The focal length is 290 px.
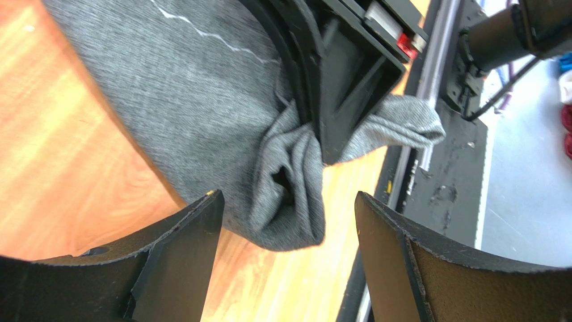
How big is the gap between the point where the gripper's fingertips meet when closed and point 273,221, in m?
0.032

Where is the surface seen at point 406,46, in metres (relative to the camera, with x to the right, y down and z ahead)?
(0.069, -0.070, 0.172)

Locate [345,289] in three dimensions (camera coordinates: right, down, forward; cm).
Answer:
(4.3, 9.7, 22.3)

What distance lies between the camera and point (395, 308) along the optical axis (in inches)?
3.65

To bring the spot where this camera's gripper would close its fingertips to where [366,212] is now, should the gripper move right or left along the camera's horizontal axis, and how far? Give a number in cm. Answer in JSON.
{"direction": "right", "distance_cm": 3.4}

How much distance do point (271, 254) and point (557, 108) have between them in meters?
0.641

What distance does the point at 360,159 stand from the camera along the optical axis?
0.839 ft

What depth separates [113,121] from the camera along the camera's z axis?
0.160 m

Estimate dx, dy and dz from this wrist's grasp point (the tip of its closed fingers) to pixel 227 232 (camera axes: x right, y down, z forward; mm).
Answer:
(-39, 24, 34)

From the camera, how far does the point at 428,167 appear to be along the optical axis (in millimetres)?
302

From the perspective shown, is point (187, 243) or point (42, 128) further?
point (42, 128)

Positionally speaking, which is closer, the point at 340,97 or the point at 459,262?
the point at 459,262

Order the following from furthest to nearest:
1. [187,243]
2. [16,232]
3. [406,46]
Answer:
[406,46], [16,232], [187,243]

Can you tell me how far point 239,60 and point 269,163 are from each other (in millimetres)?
82

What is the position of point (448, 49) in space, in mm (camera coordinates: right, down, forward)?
(199, -144, 361)

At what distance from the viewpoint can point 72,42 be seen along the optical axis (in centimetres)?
15.2

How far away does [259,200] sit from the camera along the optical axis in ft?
0.555

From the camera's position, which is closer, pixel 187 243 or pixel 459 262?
pixel 459 262

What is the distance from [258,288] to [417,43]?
181 mm

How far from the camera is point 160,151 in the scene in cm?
16.6

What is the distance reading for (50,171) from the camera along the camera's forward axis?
0.466 feet

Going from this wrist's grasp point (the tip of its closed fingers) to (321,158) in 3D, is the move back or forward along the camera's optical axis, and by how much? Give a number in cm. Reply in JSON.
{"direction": "forward", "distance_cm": 4.2}

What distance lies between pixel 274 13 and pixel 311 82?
0.142 feet

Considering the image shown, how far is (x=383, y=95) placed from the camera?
18.9 centimetres

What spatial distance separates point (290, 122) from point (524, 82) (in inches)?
19.62

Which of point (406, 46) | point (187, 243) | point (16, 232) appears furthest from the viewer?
point (406, 46)

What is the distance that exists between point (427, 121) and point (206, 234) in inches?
8.42
